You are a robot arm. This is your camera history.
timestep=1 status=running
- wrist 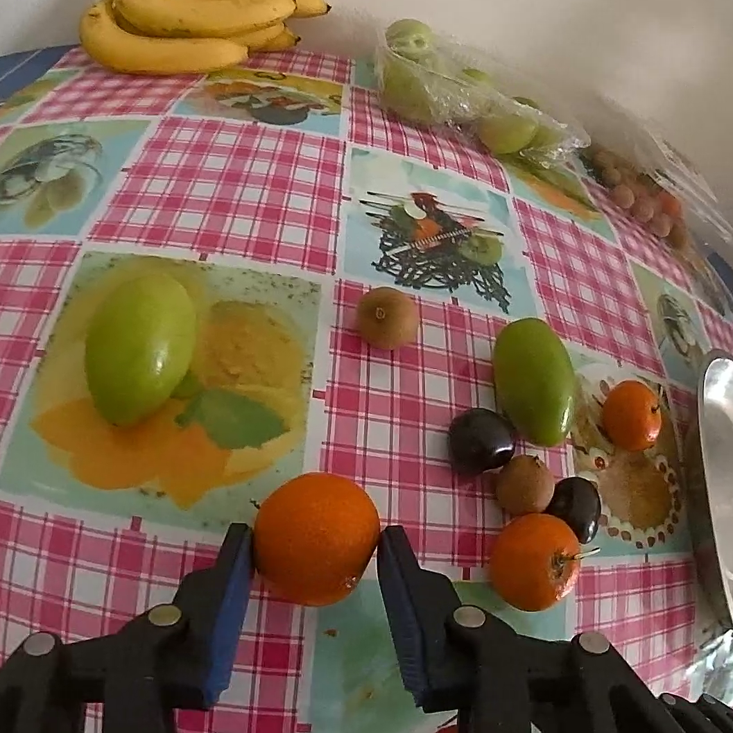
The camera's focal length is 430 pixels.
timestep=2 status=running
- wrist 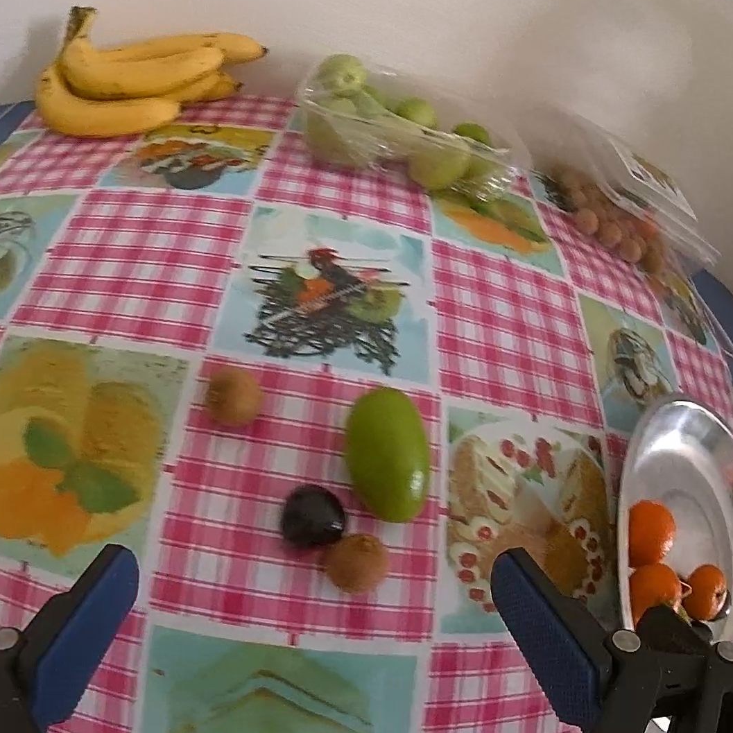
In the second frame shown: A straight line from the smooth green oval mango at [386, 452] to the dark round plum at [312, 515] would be 3.8cm long.
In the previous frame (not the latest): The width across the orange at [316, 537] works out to 3.4cm.
